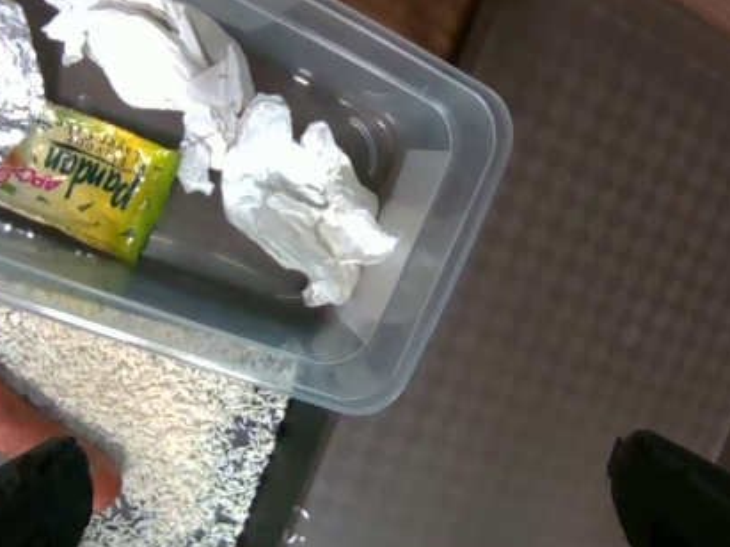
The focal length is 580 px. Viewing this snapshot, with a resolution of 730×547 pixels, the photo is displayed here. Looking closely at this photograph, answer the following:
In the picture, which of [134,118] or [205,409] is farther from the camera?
[205,409]

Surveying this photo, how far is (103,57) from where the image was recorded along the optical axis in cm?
23.5

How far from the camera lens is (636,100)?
33.6cm

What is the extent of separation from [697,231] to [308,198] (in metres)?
0.257

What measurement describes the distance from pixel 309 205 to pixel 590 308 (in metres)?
0.194

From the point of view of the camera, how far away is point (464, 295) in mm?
330

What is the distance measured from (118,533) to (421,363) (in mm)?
185

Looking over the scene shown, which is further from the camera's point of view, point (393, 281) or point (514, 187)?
point (514, 187)

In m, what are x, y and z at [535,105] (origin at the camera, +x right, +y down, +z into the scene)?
(0.094, -0.093, 0.319)

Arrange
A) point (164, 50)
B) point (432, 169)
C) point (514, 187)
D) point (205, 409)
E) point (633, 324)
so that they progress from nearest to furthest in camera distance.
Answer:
point (164, 50), point (432, 169), point (205, 409), point (514, 187), point (633, 324)

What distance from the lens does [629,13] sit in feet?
1.051

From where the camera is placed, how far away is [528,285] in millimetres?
340

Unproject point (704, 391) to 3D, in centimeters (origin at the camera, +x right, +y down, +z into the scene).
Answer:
(22.7, 7.9, 39.3)

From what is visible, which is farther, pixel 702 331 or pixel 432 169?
pixel 702 331

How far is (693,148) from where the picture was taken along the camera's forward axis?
1.161 ft

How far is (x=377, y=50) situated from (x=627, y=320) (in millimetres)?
251

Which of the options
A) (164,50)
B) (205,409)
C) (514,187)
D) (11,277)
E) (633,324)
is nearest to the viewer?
(11,277)

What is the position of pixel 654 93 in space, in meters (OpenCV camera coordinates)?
(0.169, -0.105, 0.338)

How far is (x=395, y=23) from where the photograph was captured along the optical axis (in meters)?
0.293

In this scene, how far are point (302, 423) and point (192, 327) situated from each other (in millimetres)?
121

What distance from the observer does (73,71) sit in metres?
0.249

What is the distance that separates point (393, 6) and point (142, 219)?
16.4 centimetres

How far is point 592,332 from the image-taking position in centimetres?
35.9
